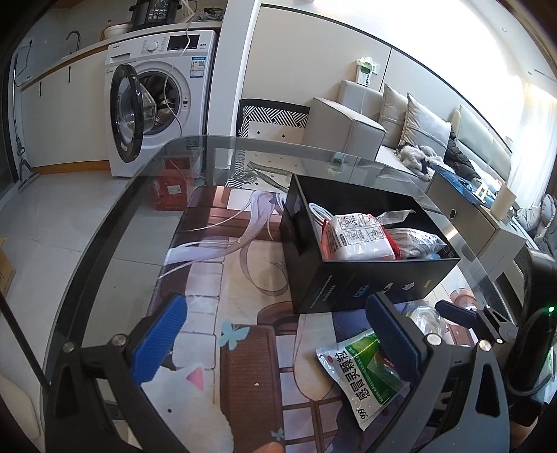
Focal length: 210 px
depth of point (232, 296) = 18.1 centimeters
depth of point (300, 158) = 49.5 centimeters
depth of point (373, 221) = 17.4 centimeters
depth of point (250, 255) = 22.1 centimeters
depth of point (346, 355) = 14.2 centimeters
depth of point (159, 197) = 27.1 centimeters
